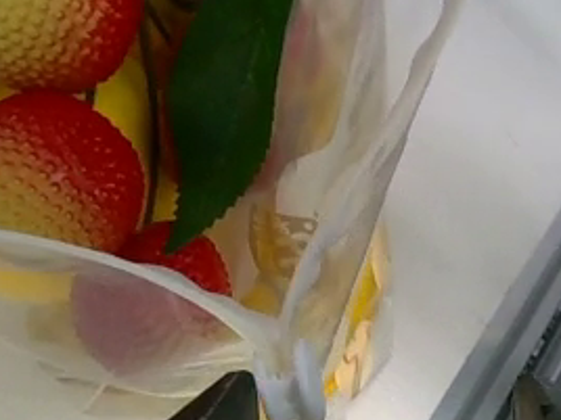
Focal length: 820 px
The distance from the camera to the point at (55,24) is 0.159 m.
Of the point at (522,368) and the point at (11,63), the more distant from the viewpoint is the point at (522,368).
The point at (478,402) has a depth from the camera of 0.368 m.
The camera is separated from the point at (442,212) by 0.399 m.
